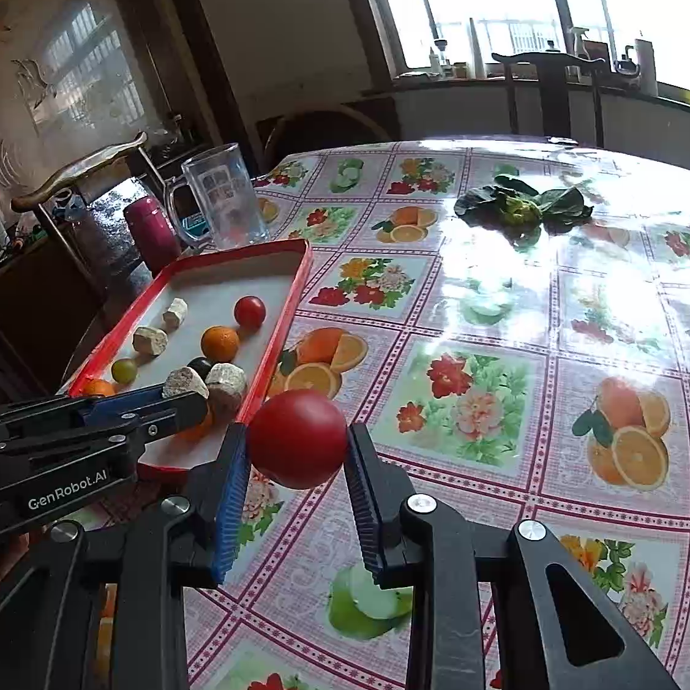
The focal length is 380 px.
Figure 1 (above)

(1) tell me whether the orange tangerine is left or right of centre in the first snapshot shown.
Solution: left
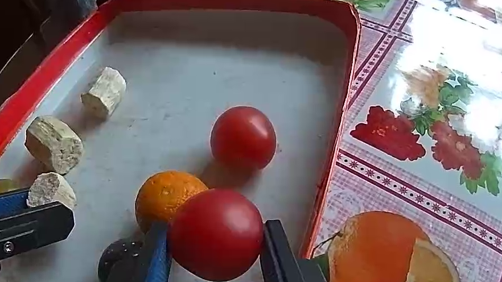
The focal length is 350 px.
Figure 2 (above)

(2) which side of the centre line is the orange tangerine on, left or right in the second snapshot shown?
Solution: left
